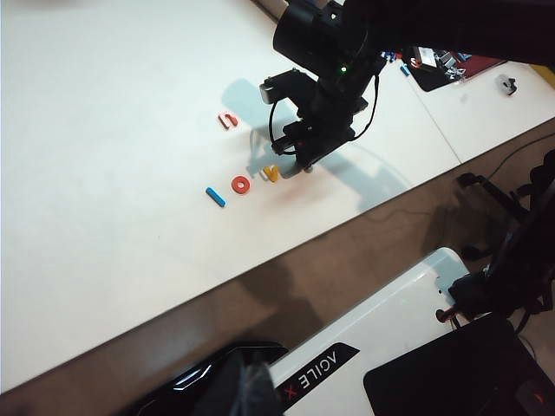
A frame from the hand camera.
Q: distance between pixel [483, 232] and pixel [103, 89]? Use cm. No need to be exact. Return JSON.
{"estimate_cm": 185}
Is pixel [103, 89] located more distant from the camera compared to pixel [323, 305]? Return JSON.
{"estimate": false}
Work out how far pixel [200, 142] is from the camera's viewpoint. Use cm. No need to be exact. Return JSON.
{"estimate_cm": 55}
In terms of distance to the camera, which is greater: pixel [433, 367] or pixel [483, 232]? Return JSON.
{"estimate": "pixel [483, 232]"}
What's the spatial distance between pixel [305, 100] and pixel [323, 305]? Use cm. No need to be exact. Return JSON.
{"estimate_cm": 106}
